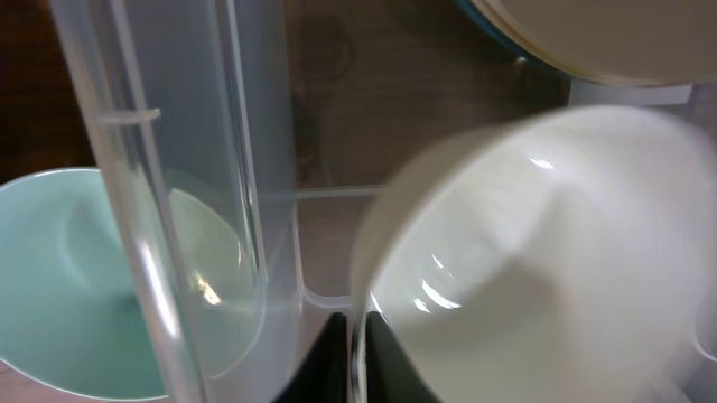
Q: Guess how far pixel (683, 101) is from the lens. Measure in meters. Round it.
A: Close to 0.20 meters.
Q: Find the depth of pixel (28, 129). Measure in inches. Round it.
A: I'd estimate 7 inches.
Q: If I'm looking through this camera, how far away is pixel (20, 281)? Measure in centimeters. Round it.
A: Close to 18 centimeters.
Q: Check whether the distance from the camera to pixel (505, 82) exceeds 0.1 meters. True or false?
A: true
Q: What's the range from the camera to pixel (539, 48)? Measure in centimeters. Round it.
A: That's 11 centimeters.
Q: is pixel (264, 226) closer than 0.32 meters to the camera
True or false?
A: true
